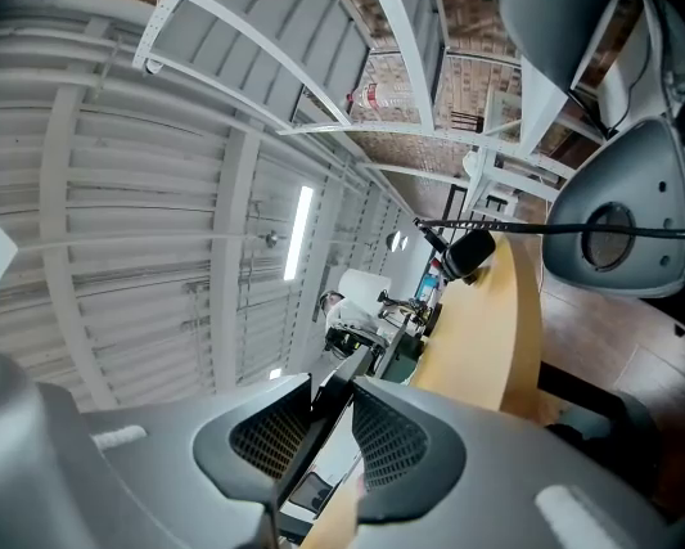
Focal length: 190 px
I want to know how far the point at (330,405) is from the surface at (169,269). Roughly 2.31 metres in a straight line.
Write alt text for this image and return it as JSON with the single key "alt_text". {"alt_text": "Sideways fisheye view past a gripper's jaws toward a wooden table, grey seats, metal framing and a lit ceiling"}
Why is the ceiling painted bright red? The ceiling isn't red; it is white or pale grey.
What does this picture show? A tilted wide-angle view from a gripper with grey and black jaws shows a room with a pale beamed ceiling, a wooden tabletop, grey chairs and a person in the background.
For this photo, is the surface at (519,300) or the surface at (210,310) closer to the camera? The surface at (519,300) is nearer.
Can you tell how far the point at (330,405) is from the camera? About 0.09 metres.
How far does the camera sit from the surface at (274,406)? Around 0.06 metres.
